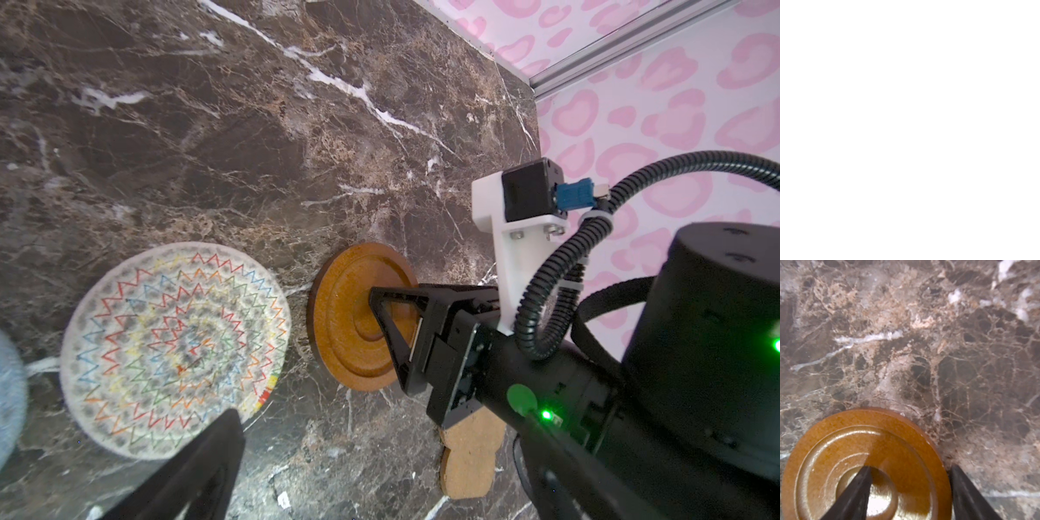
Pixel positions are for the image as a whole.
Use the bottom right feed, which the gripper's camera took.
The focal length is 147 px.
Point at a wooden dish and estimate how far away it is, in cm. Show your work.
Location: (837, 455)
Edges: (787, 464), (942, 464)
Span in the image = 942 - 787 = 155 px
Actual span ~ 9.9 cm
Distance = focal length * actual span / span in the image = 147 * 9.9 / 155 = 9.4 cm
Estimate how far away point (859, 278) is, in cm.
9.9
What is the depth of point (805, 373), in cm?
10.3
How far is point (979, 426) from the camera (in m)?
0.097
